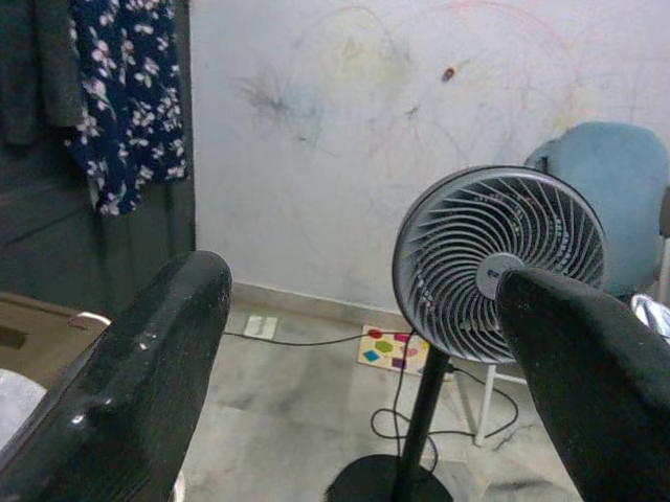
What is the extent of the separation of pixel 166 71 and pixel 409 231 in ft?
2.56

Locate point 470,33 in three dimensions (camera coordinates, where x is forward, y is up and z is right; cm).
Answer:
(114.3, 58.5, 34.8)

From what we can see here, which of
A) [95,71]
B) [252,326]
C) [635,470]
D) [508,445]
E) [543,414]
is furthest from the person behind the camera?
[252,326]

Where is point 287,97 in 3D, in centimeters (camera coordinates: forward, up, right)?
(124.7, 44.9, -15.5)

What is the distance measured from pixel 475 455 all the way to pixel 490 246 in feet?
2.55

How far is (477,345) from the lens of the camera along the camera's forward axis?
59.4 cm

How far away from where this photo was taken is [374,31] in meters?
1.16

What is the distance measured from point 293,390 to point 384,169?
0.70 meters

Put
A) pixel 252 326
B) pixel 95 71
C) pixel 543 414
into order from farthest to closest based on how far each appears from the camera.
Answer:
pixel 252 326 > pixel 95 71 > pixel 543 414

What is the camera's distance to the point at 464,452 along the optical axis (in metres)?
1.10

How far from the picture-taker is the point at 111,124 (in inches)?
31.77

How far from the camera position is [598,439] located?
67 millimetres

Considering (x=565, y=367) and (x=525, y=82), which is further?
(x=525, y=82)

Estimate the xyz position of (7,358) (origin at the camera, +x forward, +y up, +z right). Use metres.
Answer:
(0.286, -0.072, -0.224)

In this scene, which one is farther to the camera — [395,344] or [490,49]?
[395,344]

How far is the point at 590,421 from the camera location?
0.07 meters

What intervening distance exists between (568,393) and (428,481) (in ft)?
3.49

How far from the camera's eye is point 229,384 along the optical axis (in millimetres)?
1179

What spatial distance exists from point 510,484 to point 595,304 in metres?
1.17

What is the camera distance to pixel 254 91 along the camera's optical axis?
1248 mm

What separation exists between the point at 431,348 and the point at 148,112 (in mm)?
821

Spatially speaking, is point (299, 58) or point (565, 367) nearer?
point (565, 367)

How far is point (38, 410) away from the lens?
56mm
